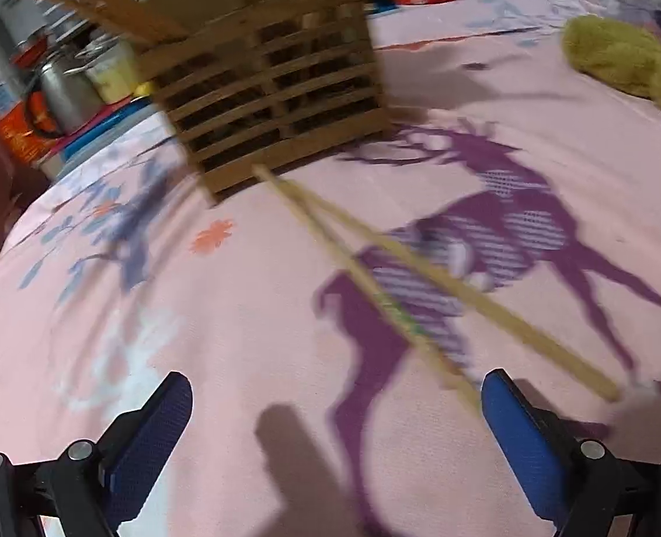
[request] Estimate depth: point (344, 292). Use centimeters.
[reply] Around 15.9 cm
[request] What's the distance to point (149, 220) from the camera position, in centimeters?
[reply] Around 24.8 cm
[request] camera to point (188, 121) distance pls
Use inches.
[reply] Around 8.0 in
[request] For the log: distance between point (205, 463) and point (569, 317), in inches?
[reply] Around 6.2 in
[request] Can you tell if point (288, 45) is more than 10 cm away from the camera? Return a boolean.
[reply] True
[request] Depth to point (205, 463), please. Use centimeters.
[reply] Around 12.1 cm
